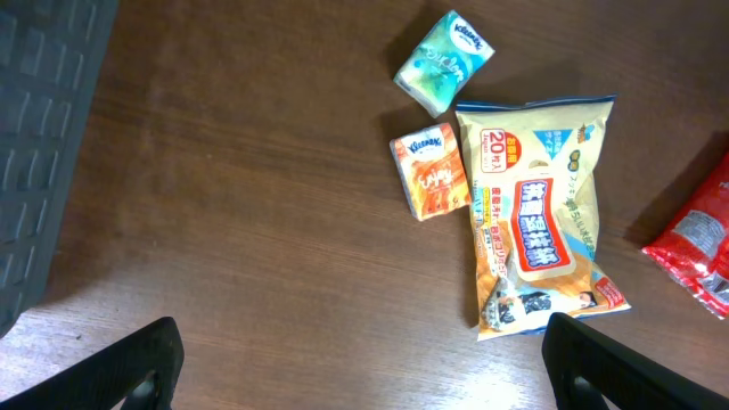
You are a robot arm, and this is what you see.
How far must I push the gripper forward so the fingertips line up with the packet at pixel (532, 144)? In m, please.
0.240 meters

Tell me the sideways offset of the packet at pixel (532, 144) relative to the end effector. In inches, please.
right 5.7 inches

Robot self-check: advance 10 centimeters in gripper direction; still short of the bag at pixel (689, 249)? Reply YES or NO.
YES

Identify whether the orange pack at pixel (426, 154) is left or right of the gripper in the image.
right

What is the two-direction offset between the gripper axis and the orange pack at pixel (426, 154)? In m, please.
right 0.051 meters, down 0.026 meters

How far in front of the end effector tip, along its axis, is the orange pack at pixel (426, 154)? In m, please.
0.227 meters

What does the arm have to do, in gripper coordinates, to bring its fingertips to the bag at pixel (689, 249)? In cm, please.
right 31.0 centimeters, down 12.0 centimeters, forward 22.6 centimeters

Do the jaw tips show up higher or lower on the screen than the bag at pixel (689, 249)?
lower

